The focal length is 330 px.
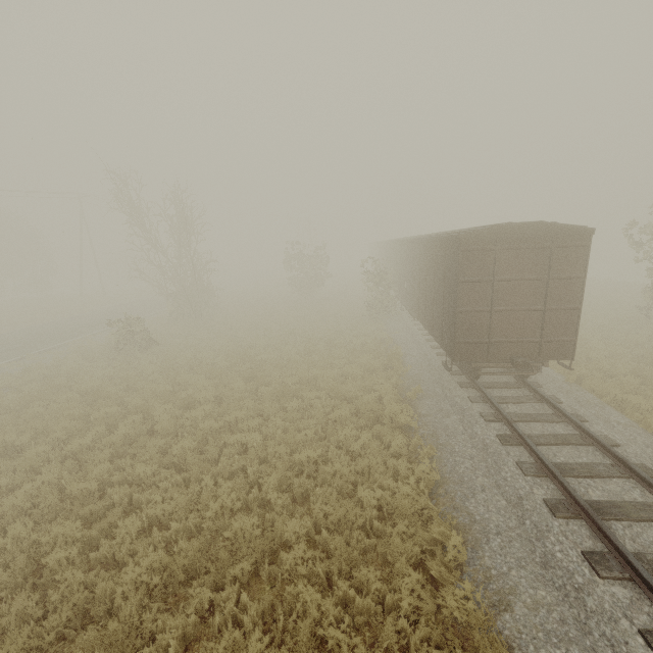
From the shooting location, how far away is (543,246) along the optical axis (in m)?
8.76

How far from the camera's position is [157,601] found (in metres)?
5.10

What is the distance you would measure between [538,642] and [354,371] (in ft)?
30.4

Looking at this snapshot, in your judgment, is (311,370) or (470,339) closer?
(470,339)

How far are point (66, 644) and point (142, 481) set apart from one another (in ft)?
11.1

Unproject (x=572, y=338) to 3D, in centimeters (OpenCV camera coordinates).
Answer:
(700, 33, 928)

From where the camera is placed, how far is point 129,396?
1216 cm

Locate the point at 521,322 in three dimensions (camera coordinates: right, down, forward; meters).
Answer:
(5.58, -0.10, 9.33)

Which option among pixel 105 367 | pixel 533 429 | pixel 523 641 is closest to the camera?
pixel 523 641

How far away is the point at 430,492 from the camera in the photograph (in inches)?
270

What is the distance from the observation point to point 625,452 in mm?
7113

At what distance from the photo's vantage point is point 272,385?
12.3m

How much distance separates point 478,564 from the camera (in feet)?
16.6

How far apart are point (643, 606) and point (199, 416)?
9.63 m

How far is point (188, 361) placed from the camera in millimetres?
14977

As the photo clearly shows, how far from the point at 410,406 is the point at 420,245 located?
7.25 meters

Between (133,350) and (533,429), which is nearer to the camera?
(533,429)

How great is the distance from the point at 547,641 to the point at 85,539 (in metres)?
7.48

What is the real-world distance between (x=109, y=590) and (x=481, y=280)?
1019 centimetres

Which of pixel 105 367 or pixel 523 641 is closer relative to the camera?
pixel 523 641

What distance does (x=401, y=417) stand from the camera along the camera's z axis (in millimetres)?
8930

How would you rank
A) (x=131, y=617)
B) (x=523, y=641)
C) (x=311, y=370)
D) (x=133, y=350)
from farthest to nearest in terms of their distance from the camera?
(x=133, y=350), (x=311, y=370), (x=131, y=617), (x=523, y=641)
